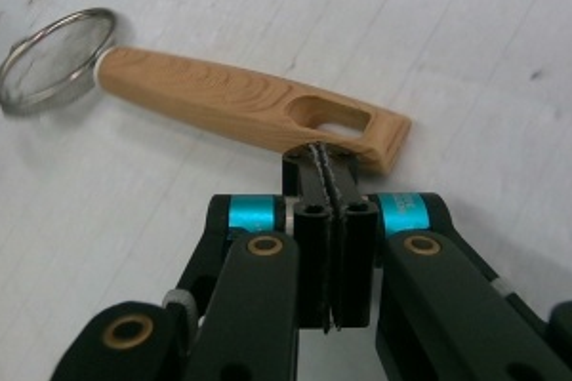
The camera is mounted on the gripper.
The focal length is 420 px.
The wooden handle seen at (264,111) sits 111 mm from the camera.
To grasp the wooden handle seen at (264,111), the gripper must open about 20 mm.
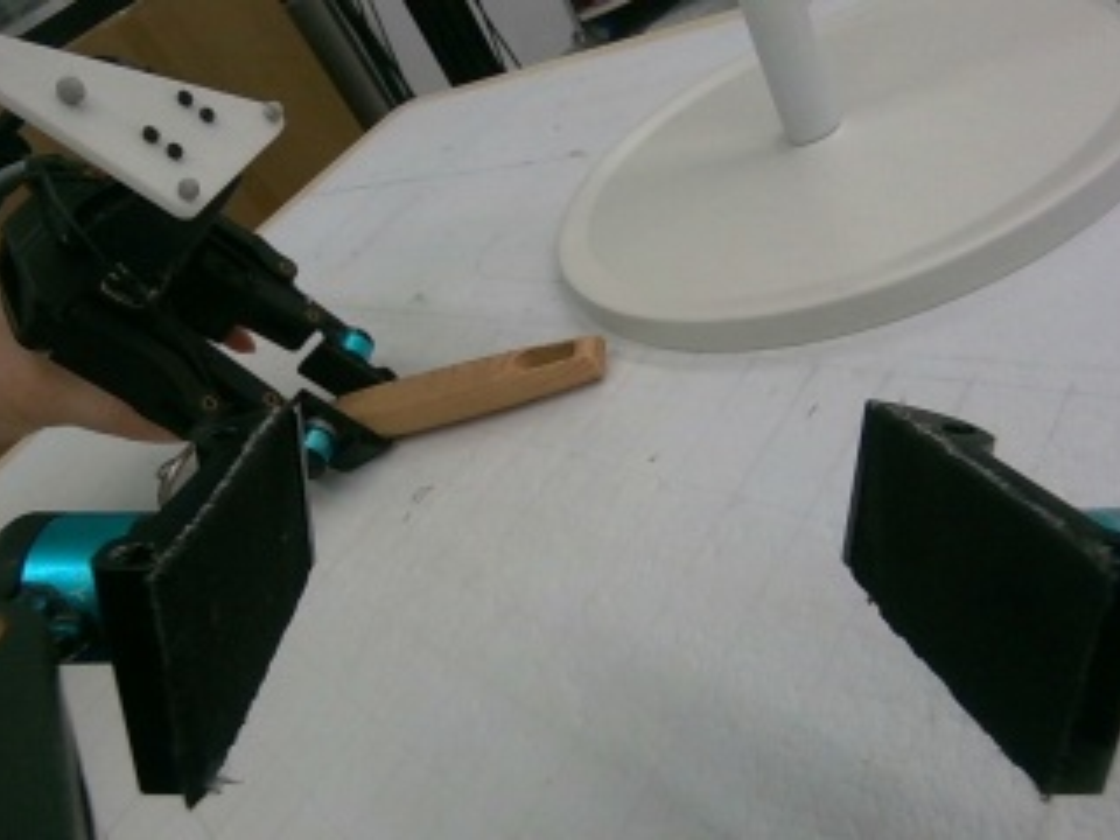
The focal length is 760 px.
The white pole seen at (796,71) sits 256 mm from the camera.
